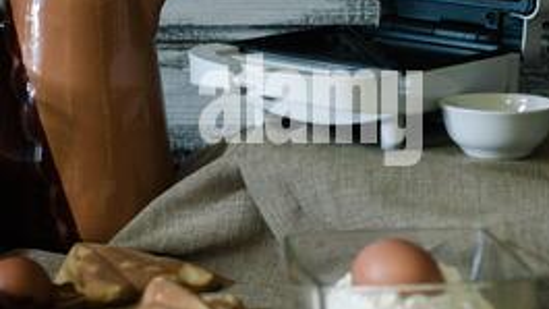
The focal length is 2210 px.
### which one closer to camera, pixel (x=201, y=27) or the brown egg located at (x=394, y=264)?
The brown egg located at (x=394, y=264).

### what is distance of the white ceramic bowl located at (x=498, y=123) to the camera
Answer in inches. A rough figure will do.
60 inches.

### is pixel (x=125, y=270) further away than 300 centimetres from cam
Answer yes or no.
No.

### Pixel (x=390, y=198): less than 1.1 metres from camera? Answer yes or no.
No.

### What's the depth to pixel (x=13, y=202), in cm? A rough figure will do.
166 centimetres.

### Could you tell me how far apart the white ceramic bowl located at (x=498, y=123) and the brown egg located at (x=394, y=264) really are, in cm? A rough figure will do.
22 centimetres.

